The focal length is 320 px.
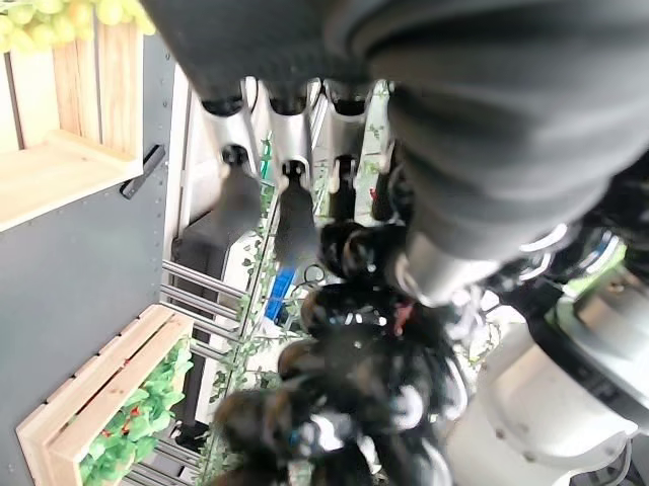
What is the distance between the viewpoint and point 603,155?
0.201 feet

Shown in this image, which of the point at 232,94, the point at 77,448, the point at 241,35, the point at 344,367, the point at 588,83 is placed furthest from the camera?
the point at 77,448

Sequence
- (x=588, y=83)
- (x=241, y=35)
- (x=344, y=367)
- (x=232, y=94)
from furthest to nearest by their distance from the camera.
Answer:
(x=344, y=367), (x=232, y=94), (x=241, y=35), (x=588, y=83)

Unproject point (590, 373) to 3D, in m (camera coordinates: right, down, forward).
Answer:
(0.178, 0.077, 0.216)

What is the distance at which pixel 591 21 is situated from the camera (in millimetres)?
45

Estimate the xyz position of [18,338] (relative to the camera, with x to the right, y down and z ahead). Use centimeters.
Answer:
(-50.2, 12.4, 50.5)

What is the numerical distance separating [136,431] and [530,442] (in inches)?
30.50

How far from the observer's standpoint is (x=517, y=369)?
243 mm

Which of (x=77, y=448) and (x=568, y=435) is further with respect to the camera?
(x=77, y=448)

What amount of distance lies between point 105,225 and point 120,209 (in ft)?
0.157

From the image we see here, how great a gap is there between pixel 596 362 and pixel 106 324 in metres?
0.883

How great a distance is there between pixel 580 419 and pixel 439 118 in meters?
0.261

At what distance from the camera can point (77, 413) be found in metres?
0.619

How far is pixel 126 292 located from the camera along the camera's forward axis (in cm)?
78.0

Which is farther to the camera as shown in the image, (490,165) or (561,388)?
(561,388)

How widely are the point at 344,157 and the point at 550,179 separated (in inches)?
4.25

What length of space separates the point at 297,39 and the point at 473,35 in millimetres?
44

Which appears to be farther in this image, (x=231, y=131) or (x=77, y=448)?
(x=77, y=448)

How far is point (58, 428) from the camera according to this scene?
0.580 m

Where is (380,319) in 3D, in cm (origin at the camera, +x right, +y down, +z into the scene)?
(2.8, 3.3, 17.9)

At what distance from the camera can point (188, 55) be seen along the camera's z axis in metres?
0.083

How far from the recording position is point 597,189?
70 mm

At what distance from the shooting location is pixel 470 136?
0.064 metres
